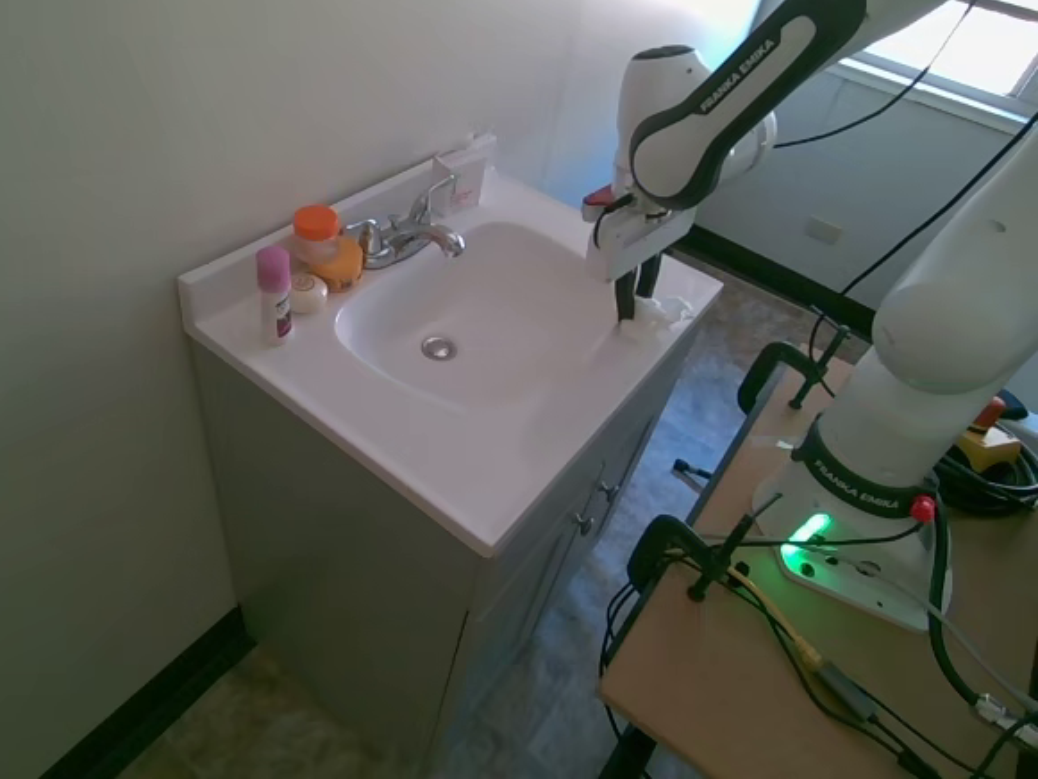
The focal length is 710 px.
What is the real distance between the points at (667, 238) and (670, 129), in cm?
25.9
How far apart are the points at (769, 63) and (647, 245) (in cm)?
30.9
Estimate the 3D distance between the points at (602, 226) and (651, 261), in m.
0.146
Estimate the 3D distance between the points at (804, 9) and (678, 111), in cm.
13.3
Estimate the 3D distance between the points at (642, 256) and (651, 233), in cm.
3.1
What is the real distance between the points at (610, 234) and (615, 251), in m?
0.023
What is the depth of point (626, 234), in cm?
84.7
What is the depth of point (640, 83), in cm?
77.2
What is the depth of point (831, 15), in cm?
56.7
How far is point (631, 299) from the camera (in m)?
0.935
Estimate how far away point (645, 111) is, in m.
0.782
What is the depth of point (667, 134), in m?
0.686
